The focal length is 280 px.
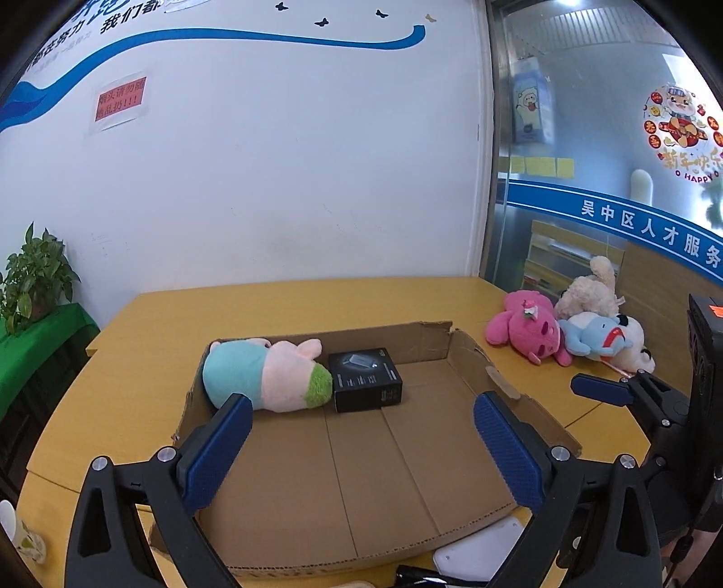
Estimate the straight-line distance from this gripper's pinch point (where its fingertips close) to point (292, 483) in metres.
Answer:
0.239

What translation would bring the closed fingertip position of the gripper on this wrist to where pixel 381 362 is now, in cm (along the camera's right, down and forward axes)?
(3.2, 4.6, 31.2)

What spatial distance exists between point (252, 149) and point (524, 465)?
959 mm

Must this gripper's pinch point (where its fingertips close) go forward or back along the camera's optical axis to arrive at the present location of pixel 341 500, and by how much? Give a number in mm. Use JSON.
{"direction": "forward", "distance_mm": 132}

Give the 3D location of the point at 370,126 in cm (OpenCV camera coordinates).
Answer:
(2.9, -63.4, 79.1)

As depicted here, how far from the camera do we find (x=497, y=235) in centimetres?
106.6

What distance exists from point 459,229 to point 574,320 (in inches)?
24.98

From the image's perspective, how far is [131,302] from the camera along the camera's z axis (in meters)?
0.716

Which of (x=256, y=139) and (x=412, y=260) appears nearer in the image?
(x=256, y=139)

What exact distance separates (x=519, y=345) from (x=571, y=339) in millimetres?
144

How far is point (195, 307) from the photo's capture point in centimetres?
71.4

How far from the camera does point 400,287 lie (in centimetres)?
94.5

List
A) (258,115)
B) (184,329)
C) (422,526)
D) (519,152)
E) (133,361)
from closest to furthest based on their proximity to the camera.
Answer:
(422,526) < (133,361) < (184,329) < (258,115) < (519,152)

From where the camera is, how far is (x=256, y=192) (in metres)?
0.788

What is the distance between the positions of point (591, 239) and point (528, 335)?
1.590 feet

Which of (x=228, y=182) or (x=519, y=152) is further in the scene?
(x=519, y=152)

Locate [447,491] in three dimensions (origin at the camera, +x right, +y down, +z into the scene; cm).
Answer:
(10.3, 21.7, 27.3)

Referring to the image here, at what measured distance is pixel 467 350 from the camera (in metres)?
0.478

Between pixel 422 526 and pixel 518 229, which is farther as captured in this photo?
pixel 518 229

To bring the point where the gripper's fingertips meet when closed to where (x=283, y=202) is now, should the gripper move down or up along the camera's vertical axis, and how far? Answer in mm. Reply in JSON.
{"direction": "up", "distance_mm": 395}

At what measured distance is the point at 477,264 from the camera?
1134 millimetres

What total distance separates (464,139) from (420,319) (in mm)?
765

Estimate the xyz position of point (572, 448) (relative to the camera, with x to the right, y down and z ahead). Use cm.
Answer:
(25.7, 16.5, 23.4)

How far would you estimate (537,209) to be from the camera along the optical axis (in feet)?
2.787

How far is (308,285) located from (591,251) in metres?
0.965

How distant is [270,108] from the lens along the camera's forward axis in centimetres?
67.9

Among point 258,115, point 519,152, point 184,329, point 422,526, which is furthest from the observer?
point 519,152
